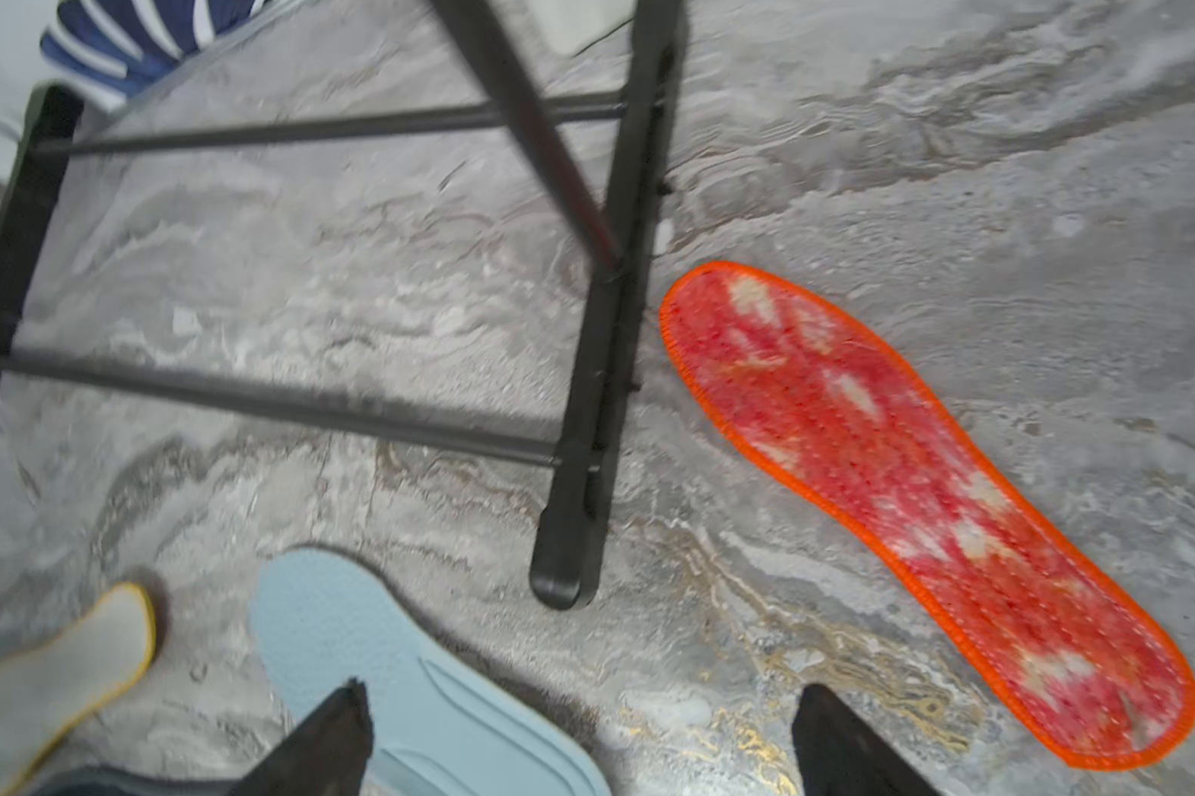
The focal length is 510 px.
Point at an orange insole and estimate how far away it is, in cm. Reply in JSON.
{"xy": [806, 390], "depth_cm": 23.5}
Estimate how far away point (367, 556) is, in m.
0.300
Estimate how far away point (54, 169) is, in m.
0.473
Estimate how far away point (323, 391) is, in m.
0.333
